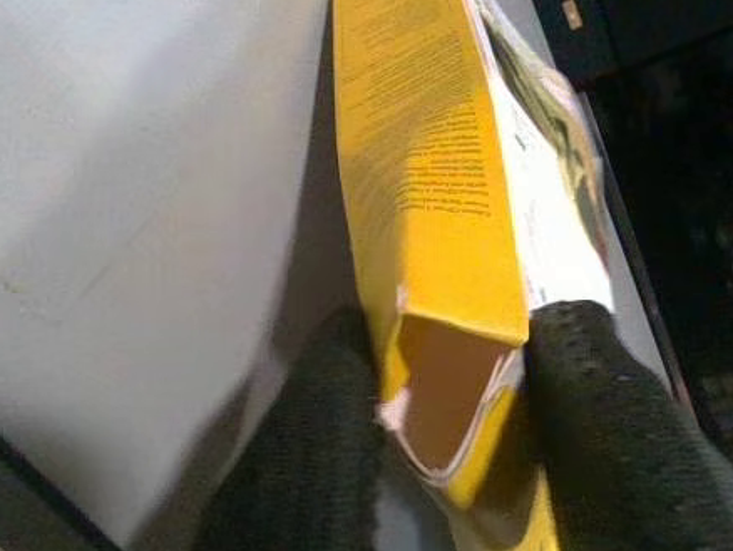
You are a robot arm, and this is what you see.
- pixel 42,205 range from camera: 0.089 m
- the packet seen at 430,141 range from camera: 0.121 m
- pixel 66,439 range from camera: 0.081 m
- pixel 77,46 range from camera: 0.102 m
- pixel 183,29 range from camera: 0.125 m
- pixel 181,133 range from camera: 0.115 m
